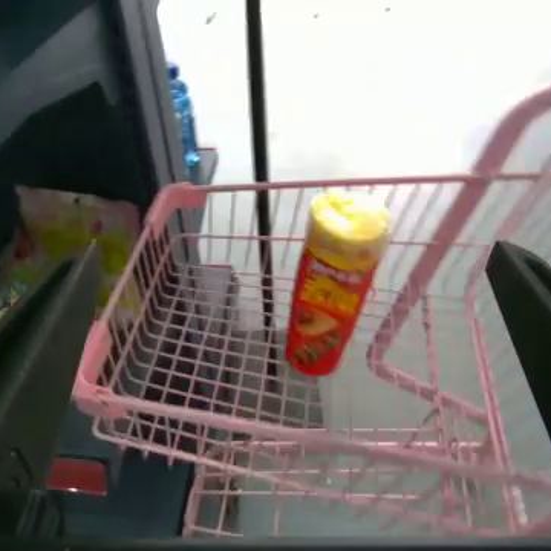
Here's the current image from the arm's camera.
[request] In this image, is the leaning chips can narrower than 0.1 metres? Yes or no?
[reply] Yes.
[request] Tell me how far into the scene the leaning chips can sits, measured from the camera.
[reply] 0.467 metres.
